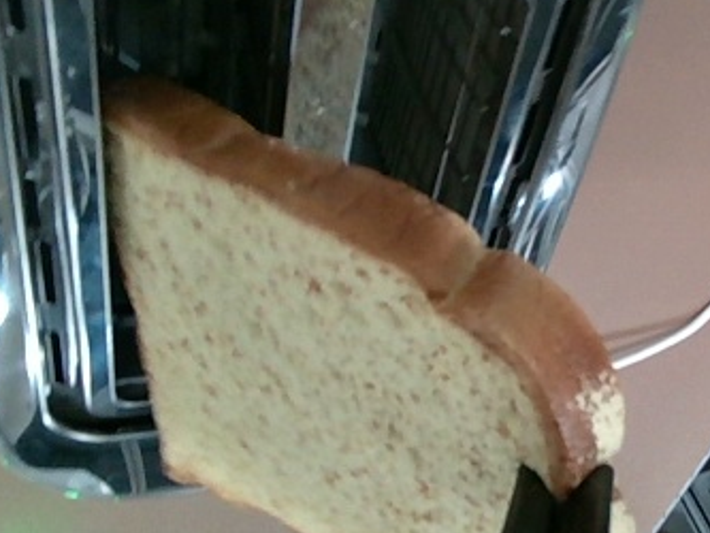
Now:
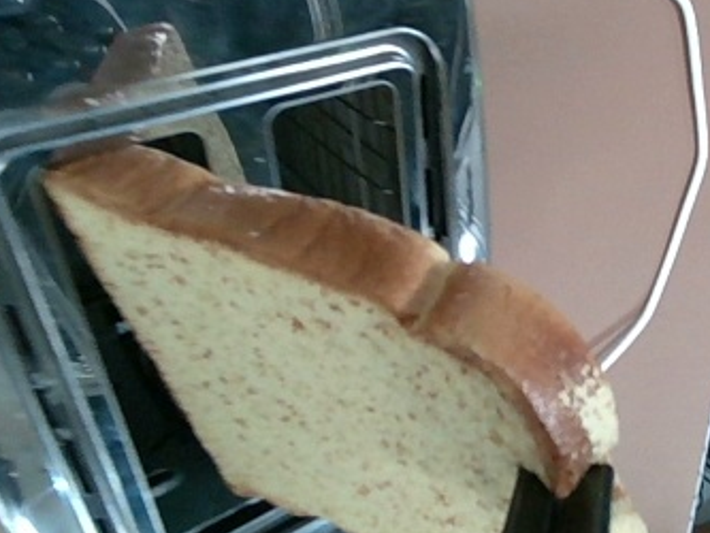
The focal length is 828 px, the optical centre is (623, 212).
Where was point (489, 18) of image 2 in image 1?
out of view
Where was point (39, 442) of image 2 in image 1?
[13, 228]
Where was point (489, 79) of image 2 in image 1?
[641, 32]
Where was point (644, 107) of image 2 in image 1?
out of view
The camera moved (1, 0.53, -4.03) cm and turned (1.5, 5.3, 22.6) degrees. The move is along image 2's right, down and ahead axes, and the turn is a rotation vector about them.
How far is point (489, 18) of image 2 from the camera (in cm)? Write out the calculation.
Match in image 1: out of view, so can't triangulate
Estimated depth: about 46.8 cm
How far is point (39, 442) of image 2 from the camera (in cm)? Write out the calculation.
Match in image 1: (13, 228)
Lens distortion: too large to triangulate
Estimated depth: about 20.8 cm
